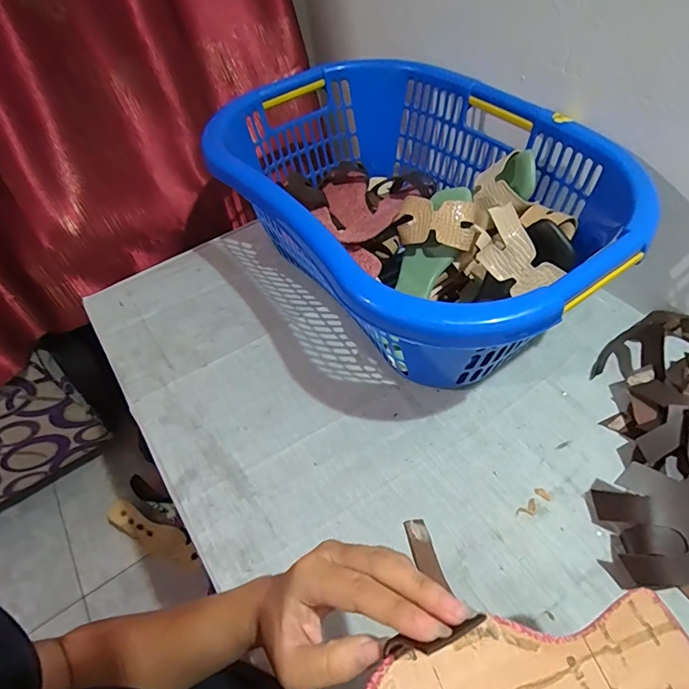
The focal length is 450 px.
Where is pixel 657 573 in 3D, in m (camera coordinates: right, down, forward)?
(0.300, 0.220, 0.427)

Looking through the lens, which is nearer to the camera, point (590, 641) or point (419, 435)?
point (590, 641)

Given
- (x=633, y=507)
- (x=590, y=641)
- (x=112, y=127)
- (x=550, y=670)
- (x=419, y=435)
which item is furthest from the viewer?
(x=112, y=127)

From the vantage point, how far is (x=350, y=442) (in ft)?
1.879

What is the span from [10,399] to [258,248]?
2.136 ft

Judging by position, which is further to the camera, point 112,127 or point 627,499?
point 112,127

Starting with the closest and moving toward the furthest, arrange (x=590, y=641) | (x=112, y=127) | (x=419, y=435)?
1. (x=590, y=641)
2. (x=419, y=435)
3. (x=112, y=127)

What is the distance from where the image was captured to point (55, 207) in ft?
2.671

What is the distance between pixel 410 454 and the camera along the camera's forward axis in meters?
0.556

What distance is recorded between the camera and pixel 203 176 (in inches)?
37.49

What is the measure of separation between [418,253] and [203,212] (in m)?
0.520

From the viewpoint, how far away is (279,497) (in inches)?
21.00

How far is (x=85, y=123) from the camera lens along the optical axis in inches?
31.82

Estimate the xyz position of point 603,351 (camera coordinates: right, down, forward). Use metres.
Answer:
(0.360, 0.009, 0.620)

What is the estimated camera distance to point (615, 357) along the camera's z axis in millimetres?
612

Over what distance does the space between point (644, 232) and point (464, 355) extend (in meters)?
0.223

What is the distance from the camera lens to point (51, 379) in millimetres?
989

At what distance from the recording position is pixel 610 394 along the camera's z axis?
59.0cm

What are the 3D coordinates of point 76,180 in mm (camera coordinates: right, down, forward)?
(-491, -302, 819)

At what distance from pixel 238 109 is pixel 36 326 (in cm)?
65.0

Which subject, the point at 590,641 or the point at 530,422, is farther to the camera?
the point at 530,422

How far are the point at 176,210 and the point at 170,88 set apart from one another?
0.712ft

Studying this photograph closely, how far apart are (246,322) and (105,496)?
94.2cm
